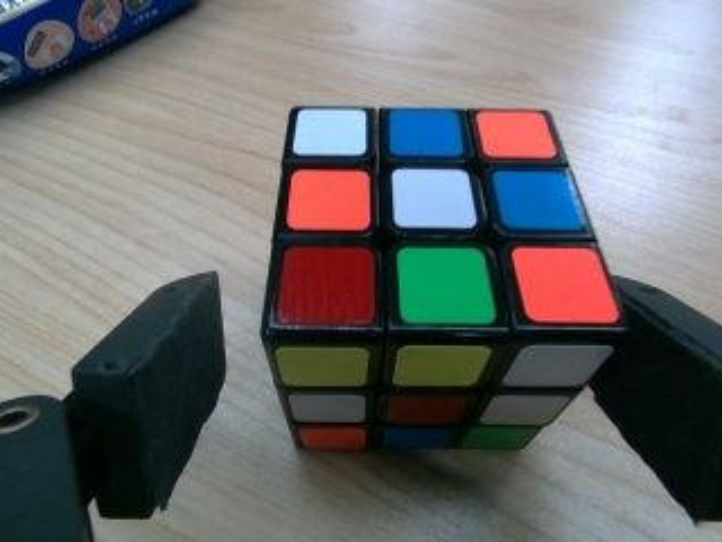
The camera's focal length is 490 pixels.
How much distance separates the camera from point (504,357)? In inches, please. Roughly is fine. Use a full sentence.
From the viewpoint of this photo, point (504,357) is 3 inches away.
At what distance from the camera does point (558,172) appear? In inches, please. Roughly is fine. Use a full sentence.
The z-distance from the camera to point (558,172) is 3 inches.
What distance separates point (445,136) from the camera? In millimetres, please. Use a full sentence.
The z-distance from the camera to point (445,136) is 85 millimetres.
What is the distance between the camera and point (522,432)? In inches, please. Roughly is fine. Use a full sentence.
Point (522,432) appears at a camera distance of 4 inches.
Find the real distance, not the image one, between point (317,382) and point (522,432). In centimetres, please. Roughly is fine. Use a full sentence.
Measured point to point, point (317,382) and point (522,432) are 5 centimetres apart.
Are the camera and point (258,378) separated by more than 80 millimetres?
yes
